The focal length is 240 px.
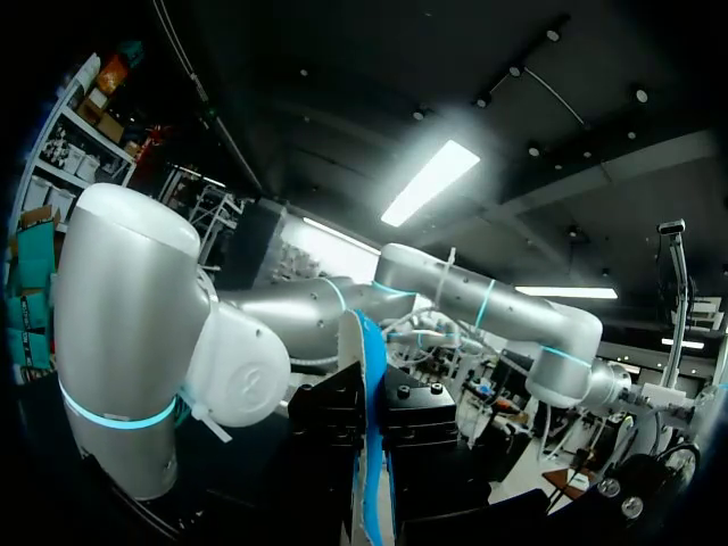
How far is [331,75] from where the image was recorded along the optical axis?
1659 mm

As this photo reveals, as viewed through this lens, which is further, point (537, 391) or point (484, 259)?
point (484, 259)

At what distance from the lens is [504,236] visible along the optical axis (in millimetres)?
3054

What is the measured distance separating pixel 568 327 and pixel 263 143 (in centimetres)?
406.5

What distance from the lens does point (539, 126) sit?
1312 millimetres

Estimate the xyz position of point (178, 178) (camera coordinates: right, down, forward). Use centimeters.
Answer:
(-331.3, -175.1, 285.5)

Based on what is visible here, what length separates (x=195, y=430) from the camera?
0.345 meters

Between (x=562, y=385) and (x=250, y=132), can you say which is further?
(x=250, y=132)

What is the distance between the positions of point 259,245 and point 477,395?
233.5cm

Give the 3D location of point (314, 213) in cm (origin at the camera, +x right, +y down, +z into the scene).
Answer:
(-105.5, -125.1, 432.3)

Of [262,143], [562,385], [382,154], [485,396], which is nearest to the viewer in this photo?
[562,385]

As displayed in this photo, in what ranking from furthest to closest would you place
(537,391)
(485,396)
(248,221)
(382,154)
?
(382,154), (485,396), (248,221), (537,391)

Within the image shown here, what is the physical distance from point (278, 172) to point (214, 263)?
6.409ft

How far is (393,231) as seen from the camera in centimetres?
436.6

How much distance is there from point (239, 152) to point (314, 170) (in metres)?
1.332

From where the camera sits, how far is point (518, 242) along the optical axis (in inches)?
119.15

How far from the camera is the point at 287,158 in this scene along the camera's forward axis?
3.335 meters

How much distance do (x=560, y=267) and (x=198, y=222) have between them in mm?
5958

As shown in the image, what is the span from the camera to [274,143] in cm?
300.8

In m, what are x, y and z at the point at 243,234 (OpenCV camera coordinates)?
(-0.964, -0.342, 1.629)

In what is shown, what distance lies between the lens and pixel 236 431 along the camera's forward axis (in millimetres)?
434

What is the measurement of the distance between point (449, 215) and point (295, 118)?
2.482 m

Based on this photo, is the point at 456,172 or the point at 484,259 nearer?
the point at 456,172
